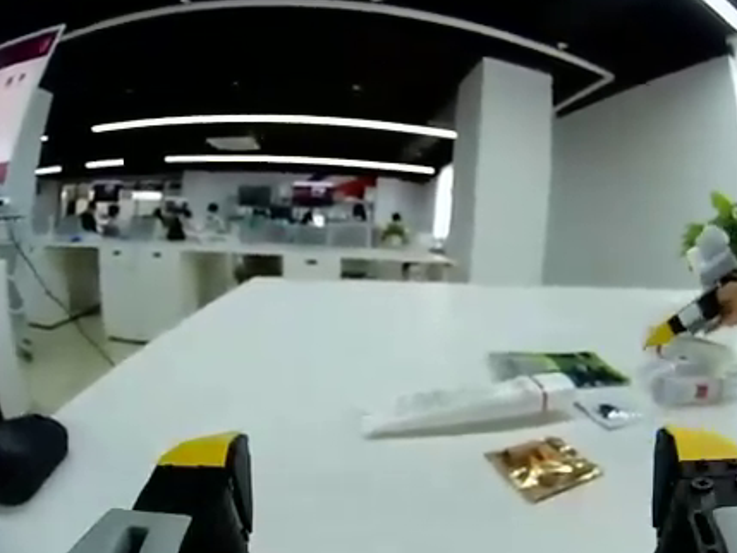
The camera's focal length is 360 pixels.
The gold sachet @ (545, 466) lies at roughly 0.207 metres from the camera.
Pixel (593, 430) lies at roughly 0.246 metres from the camera.
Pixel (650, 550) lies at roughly 0.105 metres from the camera.
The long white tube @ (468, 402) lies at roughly 0.282 metres from the camera.
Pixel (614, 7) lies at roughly 1.668 metres from the camera.
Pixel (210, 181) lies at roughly 5.422 metres from the camera.
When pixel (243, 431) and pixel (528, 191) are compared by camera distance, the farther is pixel (528, 191).
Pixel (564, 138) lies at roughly 3.682 metres from the camera.
